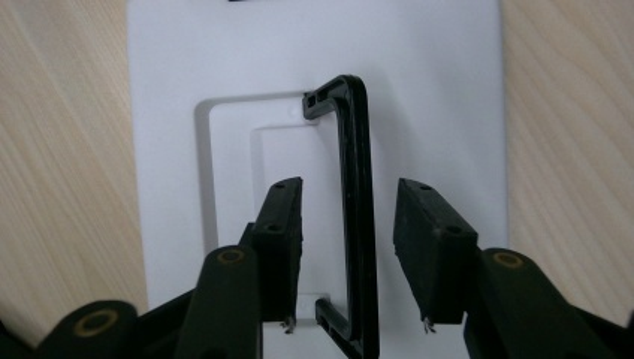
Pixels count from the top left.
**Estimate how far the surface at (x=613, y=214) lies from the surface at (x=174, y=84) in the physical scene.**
around 24.6 centimetres

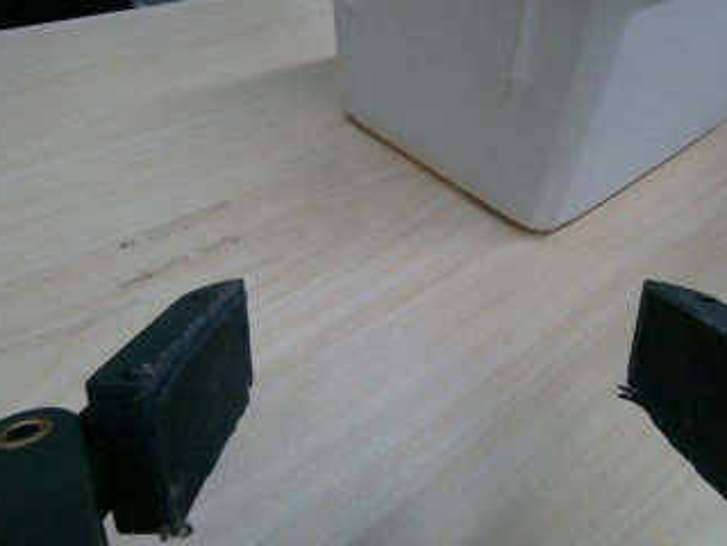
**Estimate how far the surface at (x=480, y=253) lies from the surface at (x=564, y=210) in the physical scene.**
around 4.4 centimetres

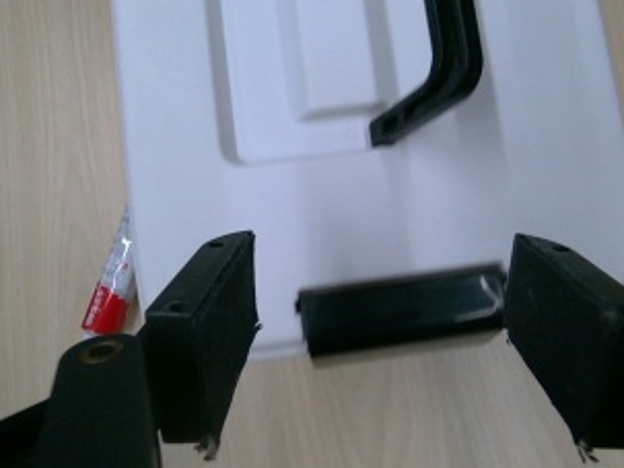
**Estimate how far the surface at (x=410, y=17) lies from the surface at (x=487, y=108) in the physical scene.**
around 4.3 centimetres

